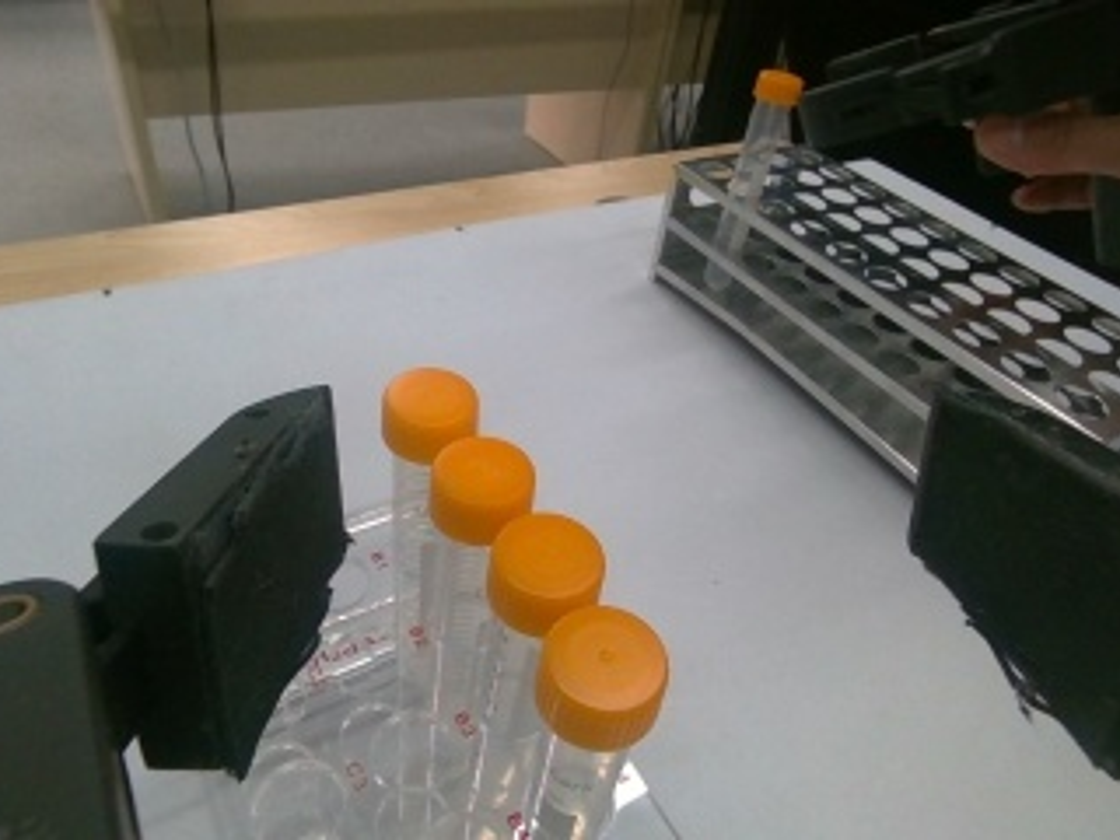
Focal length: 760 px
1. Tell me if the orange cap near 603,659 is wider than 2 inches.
No.
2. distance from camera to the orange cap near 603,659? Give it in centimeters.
12.0 centimeters, roughly.
